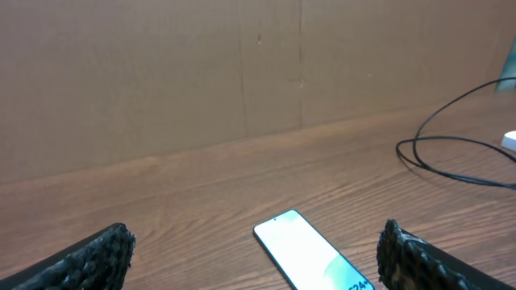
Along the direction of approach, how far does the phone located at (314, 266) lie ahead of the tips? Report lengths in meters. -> 0.152 meters
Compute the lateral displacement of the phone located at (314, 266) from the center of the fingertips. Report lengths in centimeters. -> 7.0 centimeters right
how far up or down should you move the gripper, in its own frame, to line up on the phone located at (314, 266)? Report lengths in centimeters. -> 20.2 centimeters down
